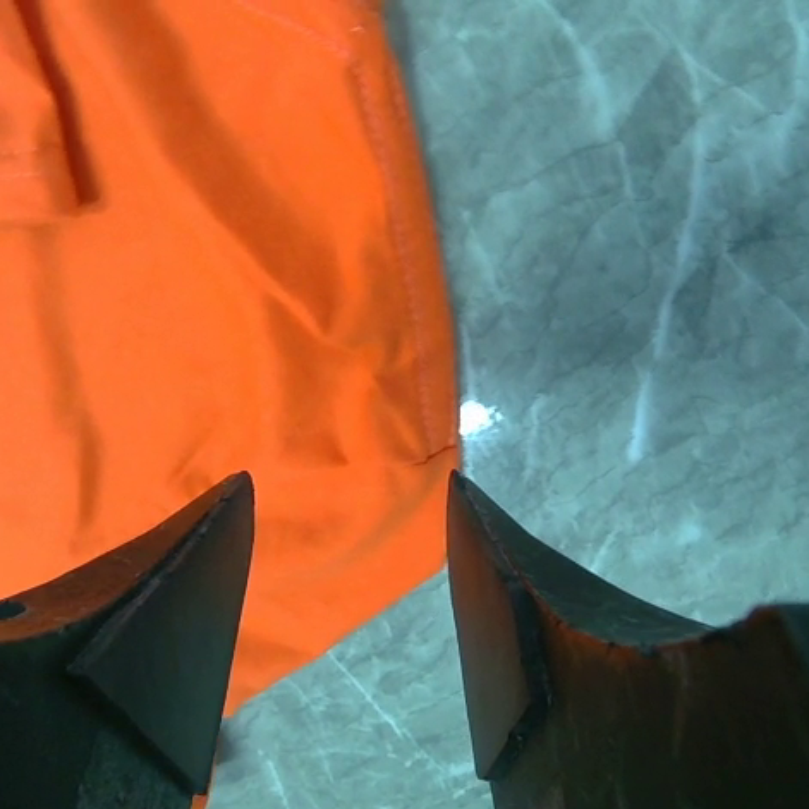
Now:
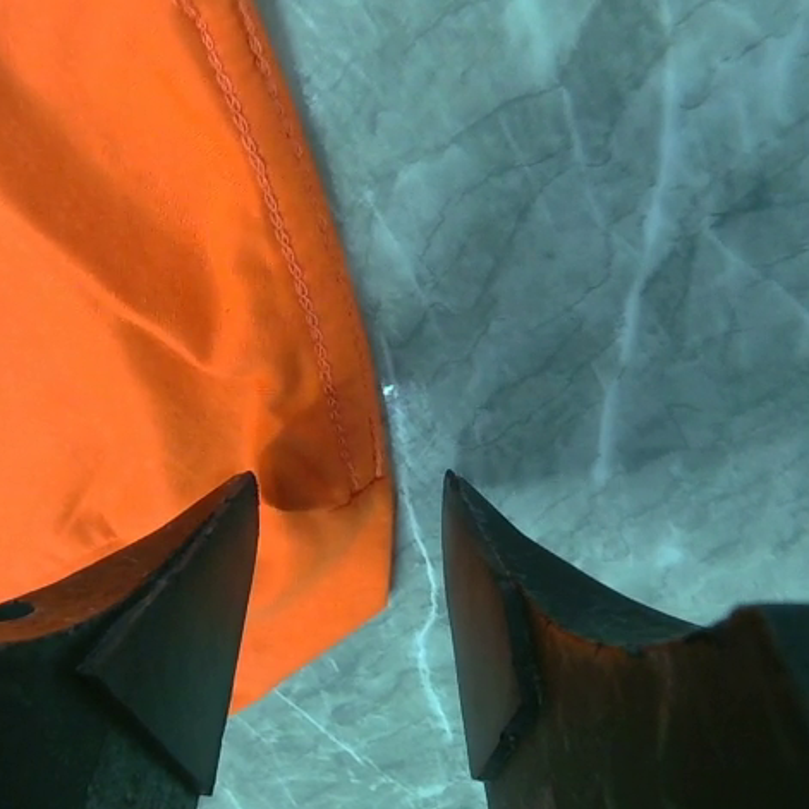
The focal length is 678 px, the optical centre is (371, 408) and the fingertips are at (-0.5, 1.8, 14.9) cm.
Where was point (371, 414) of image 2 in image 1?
[450, 389]
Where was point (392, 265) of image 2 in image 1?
[478, 270]
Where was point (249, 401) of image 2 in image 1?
[357, 368]
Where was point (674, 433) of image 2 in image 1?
[696, 421]
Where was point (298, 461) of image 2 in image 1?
[389, 420]
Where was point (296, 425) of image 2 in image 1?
[391, 390]
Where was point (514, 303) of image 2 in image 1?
[571, 305]
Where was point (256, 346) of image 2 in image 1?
[368, 323]
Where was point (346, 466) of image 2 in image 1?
[426, 430]
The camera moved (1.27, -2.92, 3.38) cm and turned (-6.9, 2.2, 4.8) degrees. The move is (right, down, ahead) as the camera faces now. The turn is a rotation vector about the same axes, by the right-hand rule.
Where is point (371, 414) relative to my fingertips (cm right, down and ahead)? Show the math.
In image 1: (450, 389)
Lens distortion: small
Without the rotation = (450, 389) rotated by (6.9, -2.2, -4.8) degrees = (419, 301)
Parallax in y = 301 - 414 = -113 px
Pixels from centre = 301 - 408 = -107 px
Depth = (focal length * move down - pixels from centre * move ahead) / parallax = (678 * (-2.92) - (-107) * 3.38) / (-113) = (-1979.76 - (-361.66)) / (-113) = -1618.1 / (-113) = 14.3 cm
Right of the camera = (x - centre x) * depth / focal length = (371 - 371) * 14.3 / 678 = 0.0 cm
Down from the camera = (y - centre y) * depth / focal length = (414 - 408) * 14.3 / 678 = 0.1 cm
Offset = (right, down, depth) - fingertips = (0.0, 0.1, 14.3) - (-0.5, 1.8, 14.9) = (0.5, -1.7, -0.6) cm
Is that point where the fingertips would close? maybe
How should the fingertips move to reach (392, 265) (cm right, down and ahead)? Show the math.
In image 1: (478, 270)
Lens distortion: small
Without the rotation = (478, 270) rotated by (6.9, -2.2, -4.8) degrees = (439, 176)
Parallax in y = 176 - 265 = -89 px
Pixels from centre = 176 - 408 = -232 px
Depth = (focal length * move down - pixels from centre * move ahead) / parallax = (678 * (-2.92) - (-232) * 3.38) / (-89) = (-1979.76 - (-784.16)) / (-89) = -1195.6 / (-89) = 13.4 cm
Right of the camera = (x - centre x) * depth / focal length = (392 - 371) * 13.4 / 678 = 0.4 cm
Down from the camera = (y - centre y) * depth / focal length = (265 - 408) * 13.4 / 678 = -2.8 cm
Offset = (right, down, depth) - fingertips = (0.4, -2.8, 13.4) - (-0.5, 1.8, 14.9) = (0.9, -4.6, -1.5) cm
Is that point where the fingertips would close? no
